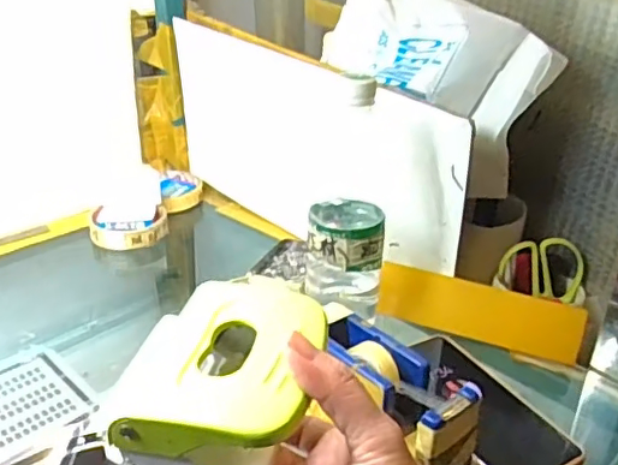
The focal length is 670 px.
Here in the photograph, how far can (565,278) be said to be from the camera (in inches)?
25.95

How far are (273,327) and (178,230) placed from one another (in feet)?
2.192

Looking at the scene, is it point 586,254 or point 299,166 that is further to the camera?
point 299,166

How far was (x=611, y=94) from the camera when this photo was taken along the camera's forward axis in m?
0.574

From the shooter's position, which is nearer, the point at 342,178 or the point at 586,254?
the point at 586,254

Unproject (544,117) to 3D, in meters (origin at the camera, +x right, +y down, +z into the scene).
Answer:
(0.229, -0.112, 0.645)

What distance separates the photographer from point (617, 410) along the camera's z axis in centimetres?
54.9

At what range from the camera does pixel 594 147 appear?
0.600m

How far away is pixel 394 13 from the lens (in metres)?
0.644

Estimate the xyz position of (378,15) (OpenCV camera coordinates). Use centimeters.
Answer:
(6.6, -20.7, 64.2)

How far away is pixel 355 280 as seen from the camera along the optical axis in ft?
2.013

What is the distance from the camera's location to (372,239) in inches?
21.55

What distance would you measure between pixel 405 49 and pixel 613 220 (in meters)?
0.248

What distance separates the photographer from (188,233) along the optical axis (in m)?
0.952

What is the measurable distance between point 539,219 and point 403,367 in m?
0.309

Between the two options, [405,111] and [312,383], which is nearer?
[312,383]

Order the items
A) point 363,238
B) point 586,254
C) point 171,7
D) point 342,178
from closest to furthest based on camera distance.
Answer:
point 363,238, point 586,254, point 342,178, point 171,7

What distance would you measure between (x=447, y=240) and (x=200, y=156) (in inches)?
15.65

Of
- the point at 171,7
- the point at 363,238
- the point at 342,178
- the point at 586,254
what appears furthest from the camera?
the point at 171,7

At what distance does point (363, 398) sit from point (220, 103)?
1.962 feet

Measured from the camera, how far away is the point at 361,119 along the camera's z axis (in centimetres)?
63.4

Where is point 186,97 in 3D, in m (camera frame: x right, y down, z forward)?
(-0.151, -0.167, 0.849)

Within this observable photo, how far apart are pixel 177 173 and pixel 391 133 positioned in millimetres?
378
